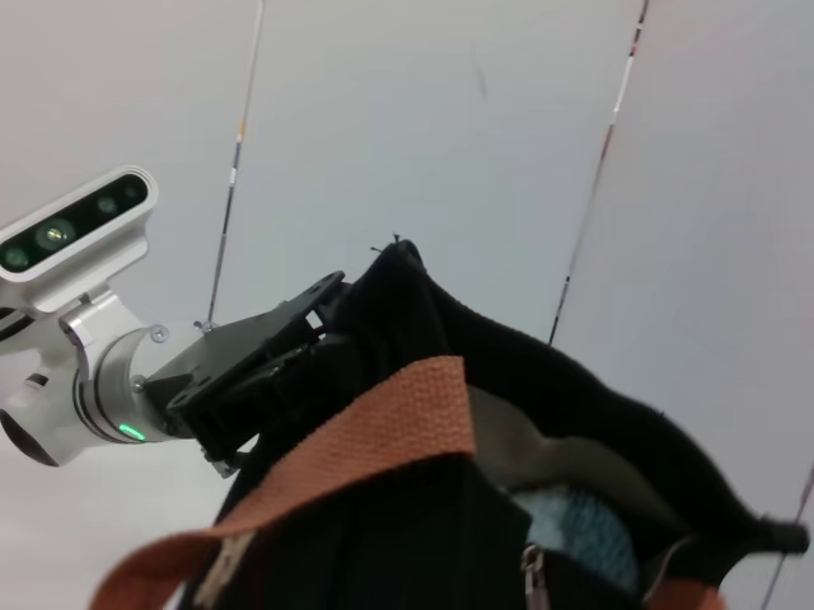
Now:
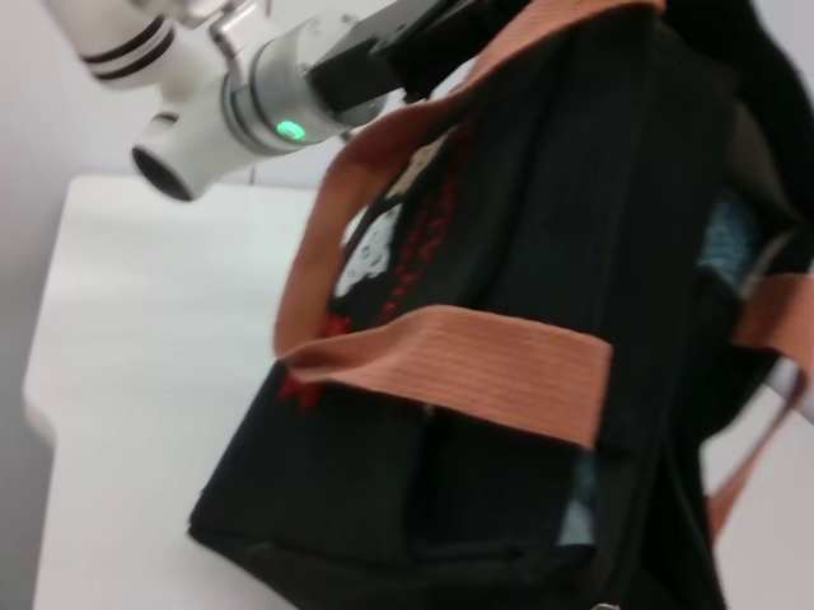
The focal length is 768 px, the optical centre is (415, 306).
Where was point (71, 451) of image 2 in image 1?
out of view
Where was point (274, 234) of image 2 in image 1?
[192, 476]
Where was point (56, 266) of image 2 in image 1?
out of view
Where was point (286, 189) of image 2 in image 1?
hidden
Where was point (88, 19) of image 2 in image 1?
out of view
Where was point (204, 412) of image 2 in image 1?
out of view
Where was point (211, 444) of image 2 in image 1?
out of view
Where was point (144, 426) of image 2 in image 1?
out of view
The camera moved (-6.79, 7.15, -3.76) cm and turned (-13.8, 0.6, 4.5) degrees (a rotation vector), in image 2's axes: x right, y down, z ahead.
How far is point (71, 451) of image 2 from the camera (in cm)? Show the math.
Same point in image 1: out of view, so can't triangulate
Depth: about 47.0 cm
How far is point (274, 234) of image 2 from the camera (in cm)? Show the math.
Same point in image 1: (192, 476)
Lens distortion: small
With the camera's turn undone = (192, 476) rotated by (13.8, -0.6, -4.5) degrees = (196, 306)
Disparity in x = 196 - 274 = -78 px
Pixels from centre = 196 - 415 = -219 px
Depth = (focal length * move right - pixels from centre * move ahead) / disparity = (768 * (-6.79) - (-219) * (-3.76)) / (-78) = (-5214.72 - 823.44) / (-78) = -6038.16 / (-78) = 77.4 cm
